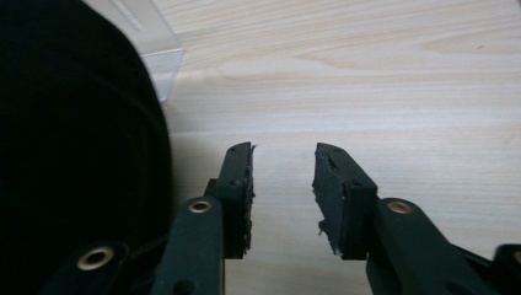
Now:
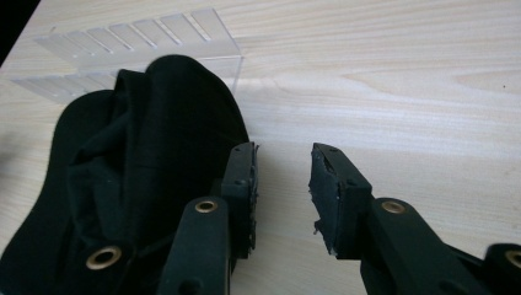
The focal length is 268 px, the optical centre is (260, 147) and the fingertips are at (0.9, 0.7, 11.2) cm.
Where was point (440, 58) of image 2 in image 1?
[402, 28]
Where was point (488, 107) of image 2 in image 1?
[466, 70]
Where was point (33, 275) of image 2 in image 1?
out of view
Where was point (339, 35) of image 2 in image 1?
[290, 18]
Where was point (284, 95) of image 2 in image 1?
[229, 83]
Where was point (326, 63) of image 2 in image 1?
[276, 46]
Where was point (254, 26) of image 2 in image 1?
[199, 20]
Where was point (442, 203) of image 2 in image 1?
[434, 188]
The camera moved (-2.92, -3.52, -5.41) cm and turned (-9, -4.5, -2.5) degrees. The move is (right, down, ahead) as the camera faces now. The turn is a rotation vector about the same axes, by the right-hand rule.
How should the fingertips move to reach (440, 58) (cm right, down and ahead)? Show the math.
Same point in image 1: (402, 28)
Lens distortion: small
With the camera's turn undone = (402, 28) rotated by (9, 4.5, 2.5) degrees = (452, -26)
Disparity in y = -26 - 58 = -84 px
Pixels from centre = -26 - 147 = -173 px
Depth = (focal length * move down - pixels from centre * move ahead) / disparity = (268 * (-3.52) - (-173) * (-5.41)) / (-84) = (-943.36 - 935.93) / (-84) = -1879.29 / (-84) = 22.4 cm
Right of the camera ~ 15.3 cm
Down from the camera ~ -7.5 cm
Offset = (right, down, depth) - fingertips = (15.3, -7.5, 22.4) - (0.9, 0.7, 11.2) = (14.4, -8.2, 11.2) cm
Between the fingers? no
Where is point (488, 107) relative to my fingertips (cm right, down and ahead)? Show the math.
Same point in image 1: (466, 70)
Lens distortion: small
With the camera's turn undone = (466, 70) rotated by (9, 4.5, 2.5) degrees = (521, 25)
Disparity in y = 25 - 107 = -82 px
Pixels from centre = 25 - 147 = -122 px
Depth = (focal length * move down - pixels from centre * move ahead) / disparity = (268 * (-3.52) - (-122) * (-5.41)) / (-82) = (-943.36 - 660.02) / (-82) = -1603.38 / (-82) = 19.6 cm
Right of the camera ~ 16.9 cm
Down from the camera ~ -2.9 cm
Offset = (right, down, depth) - fingertips = (16.9, -2.9, 19.6) - (0.9, 0.7, 11.2) = (16.0, -3.6, 8.4) cm
Between the fingers? no
